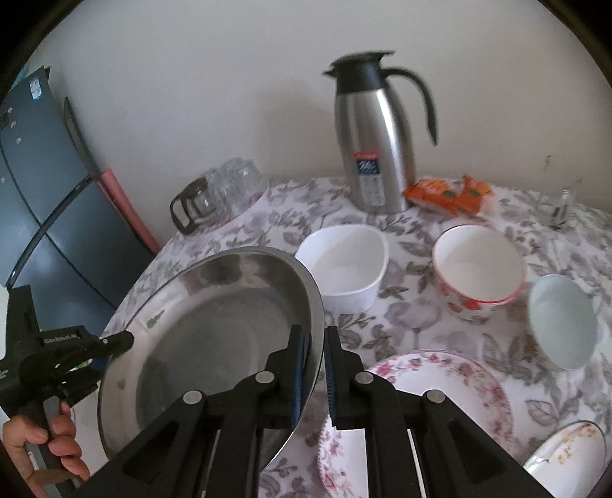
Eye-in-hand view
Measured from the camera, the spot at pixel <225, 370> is 160 millimetres away.
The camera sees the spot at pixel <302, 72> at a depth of 381 millimetres.
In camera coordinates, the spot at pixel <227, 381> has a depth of 153 millimetres.
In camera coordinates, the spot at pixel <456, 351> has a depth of 202 millimetres.
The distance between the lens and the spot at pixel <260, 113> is 495 millimetres.
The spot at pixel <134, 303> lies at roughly 455 millimetres from the camera.
